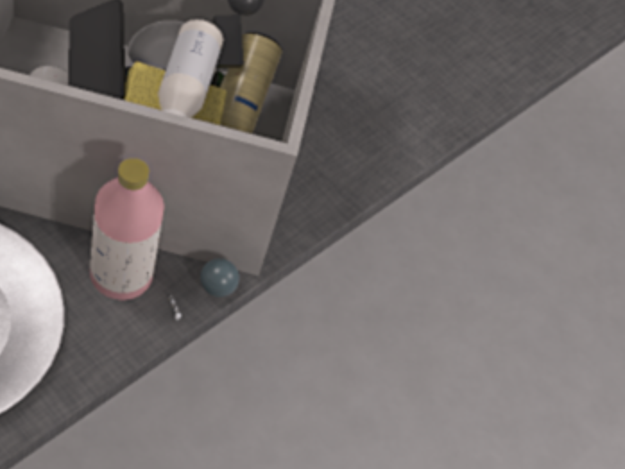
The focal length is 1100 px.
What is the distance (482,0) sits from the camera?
1.586 m

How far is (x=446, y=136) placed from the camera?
142.6 centimetres

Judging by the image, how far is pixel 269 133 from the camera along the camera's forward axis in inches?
53.79

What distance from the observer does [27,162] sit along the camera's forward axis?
1152mm

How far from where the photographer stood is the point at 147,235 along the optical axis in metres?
1.104

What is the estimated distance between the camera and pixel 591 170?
273.7 cm

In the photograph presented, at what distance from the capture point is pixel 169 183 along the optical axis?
114.0 centimetres

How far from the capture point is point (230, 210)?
45.64 inches

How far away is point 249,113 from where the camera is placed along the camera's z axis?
1.258m
